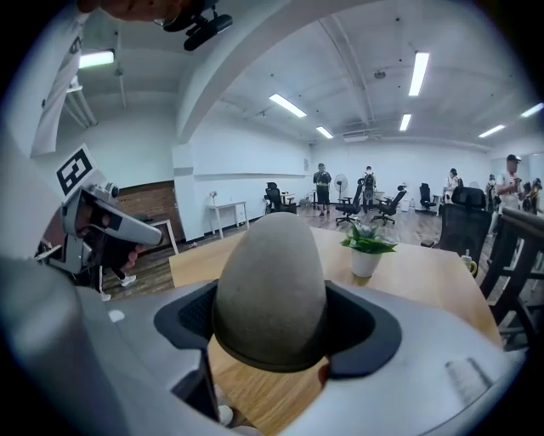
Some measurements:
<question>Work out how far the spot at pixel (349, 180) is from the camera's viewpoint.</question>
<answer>483 centimetres.</answer>
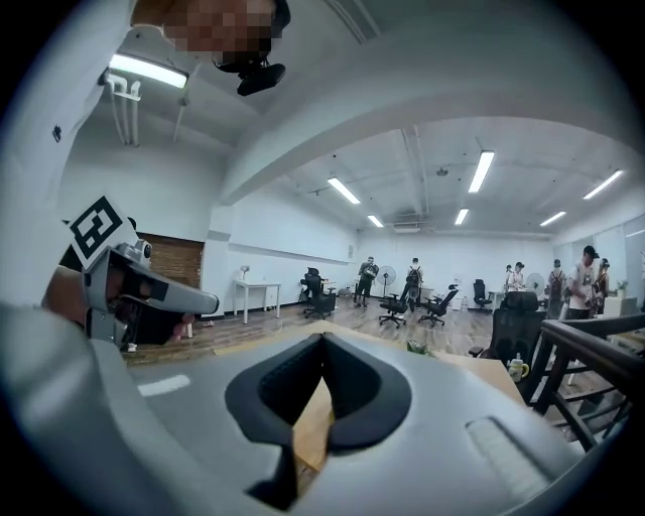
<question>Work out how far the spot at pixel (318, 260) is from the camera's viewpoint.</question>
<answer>480 centimetres.</answer>
